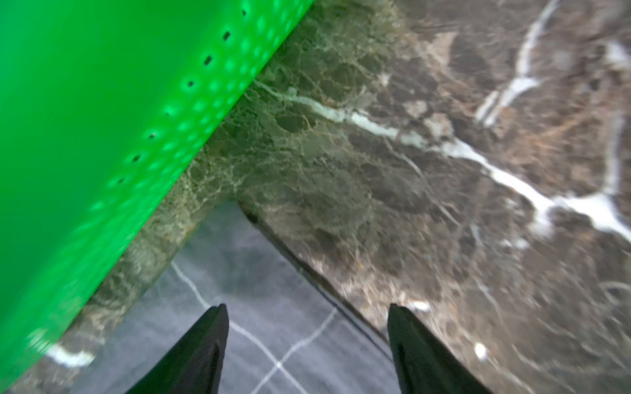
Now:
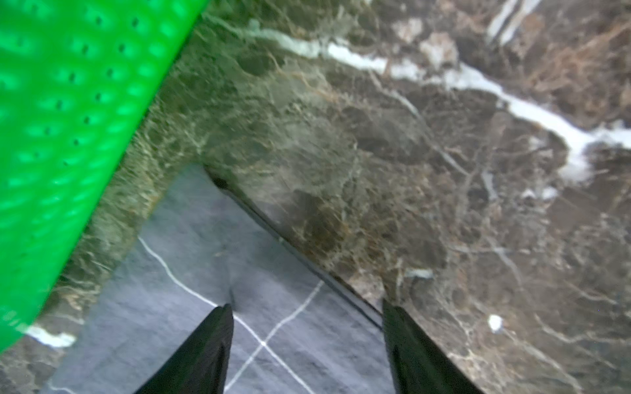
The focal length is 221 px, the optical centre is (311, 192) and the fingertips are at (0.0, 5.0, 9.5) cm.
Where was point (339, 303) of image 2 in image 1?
[350, 329]
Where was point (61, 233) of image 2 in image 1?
[107, 257]
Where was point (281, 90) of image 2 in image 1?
[311, 145]
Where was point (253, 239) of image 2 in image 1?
[277, 269]
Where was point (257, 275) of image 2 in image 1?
[279, 302]
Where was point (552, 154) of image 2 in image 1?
[523, 213]
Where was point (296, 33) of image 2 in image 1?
[326, 102]
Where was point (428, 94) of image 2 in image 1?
[429, 158]
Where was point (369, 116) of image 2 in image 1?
[382, 172]
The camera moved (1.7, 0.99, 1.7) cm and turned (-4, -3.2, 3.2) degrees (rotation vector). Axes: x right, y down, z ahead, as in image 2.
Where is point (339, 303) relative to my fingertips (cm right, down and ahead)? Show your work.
Match in image 1: (350, 329)
Lens distortion: small
Without the rotation = (350, 329) rotated by (4, 3.2, -3.2) degrees = (368, 307)
Disparity in x = 368 - 339 = 29 px
Pixels from centre = 368 - 311 = 57 px
Depth = (focal length · move right - pixels from centre · move ahead) / disparity = (221 · 1.7 - 57 · 1.7) / 29 = (375.7 - 96.9) / 29 = 278.8 / 29 = 9.6 cm
Right of the camera ≈ 1.2 cm
Down from the camera ≈ 4.5 cm
From the fingertips = (right, down, depth) - fingertips = (1.2, 4.5, 9.6) - (0.0, 5.0, 9.5) = (1.2, -0.5, 0.1) cm
Is that point where the fingertips would close? yes
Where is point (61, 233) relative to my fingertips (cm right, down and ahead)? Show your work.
Match in image 1: (107, 257)
Lens distortion: small
Without the rotation = (107, 257) rotated by (4, 3.2, -3.2) degrees = (135, 248)
Disparity in x = 135 - 61 = 74 px
Pixels from centre = 135 - 311 = -176 px
Depth = (focal length · move right - pixels from centre · move ahead) / disparity = (221 · 1.7 - (-176) · 1.7) / 74 = (375.7 - (-299.2)) / 74 = 674.9 / 74 = 9.1 cm
Right of the camera = (x - centre x) · depth / focal length = (61 - 311) · 9.1 / 221 = -10.3 cm
Down from the camera = (y - centre y) · depth / focal length = (233 - 192) · 9.1 / 221 = 1.7 cm
From the fingertips = (right, down, depth) - fingertips = (-10.3, 1.7, 9.1) - (0.0, 5.0, 9.5) = (-10.3, -3.3, -0.4) cm
Is that point where the fingertips would close? no
